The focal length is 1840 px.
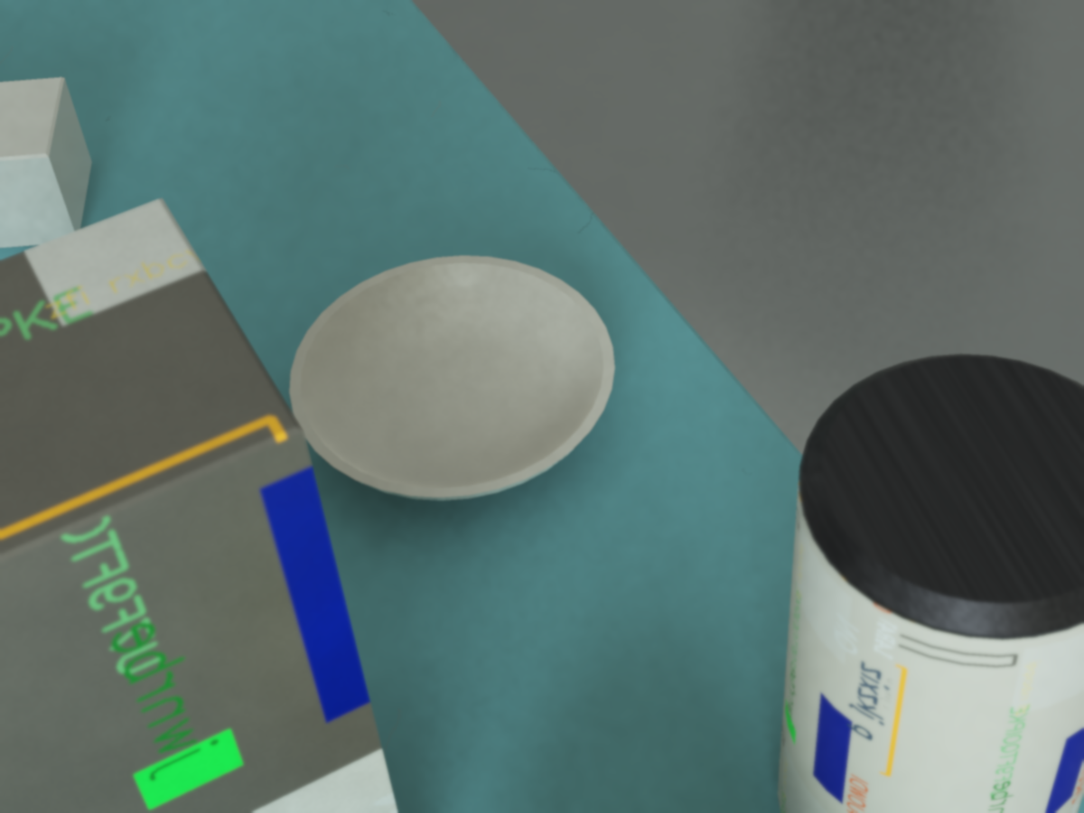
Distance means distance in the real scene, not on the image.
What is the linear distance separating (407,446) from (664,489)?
0.233ft

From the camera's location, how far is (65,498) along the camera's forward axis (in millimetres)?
282

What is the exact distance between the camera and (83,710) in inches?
12.14

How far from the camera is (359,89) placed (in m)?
0.611

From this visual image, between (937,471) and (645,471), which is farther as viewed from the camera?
(645,471)

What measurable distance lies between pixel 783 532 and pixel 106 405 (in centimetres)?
23.0

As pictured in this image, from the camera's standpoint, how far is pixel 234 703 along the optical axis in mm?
328

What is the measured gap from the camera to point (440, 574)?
0.477 metres

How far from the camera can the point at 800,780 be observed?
391 millimetres

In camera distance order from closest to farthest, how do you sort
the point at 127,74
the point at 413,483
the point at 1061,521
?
the point at 1061,521
the point at 413,483
the point at 127,74

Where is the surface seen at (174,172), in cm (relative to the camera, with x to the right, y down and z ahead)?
(-11.8, -7.5, 58.9)

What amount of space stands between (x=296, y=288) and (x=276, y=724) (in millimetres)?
233

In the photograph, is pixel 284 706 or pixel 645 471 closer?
pixel 284 706

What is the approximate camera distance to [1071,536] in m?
0.323

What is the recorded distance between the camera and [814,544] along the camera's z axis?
33.2 cm

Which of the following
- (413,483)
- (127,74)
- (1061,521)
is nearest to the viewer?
(1061,521)

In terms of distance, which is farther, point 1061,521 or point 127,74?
point 127,74

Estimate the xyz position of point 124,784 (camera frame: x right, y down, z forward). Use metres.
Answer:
(-0.075, 0.067, 0.328)

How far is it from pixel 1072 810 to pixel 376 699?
0.167m

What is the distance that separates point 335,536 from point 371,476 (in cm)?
2.3

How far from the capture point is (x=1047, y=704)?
334mm

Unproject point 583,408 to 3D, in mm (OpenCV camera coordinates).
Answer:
(11, 1, 496)

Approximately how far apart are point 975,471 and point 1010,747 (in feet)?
0.175
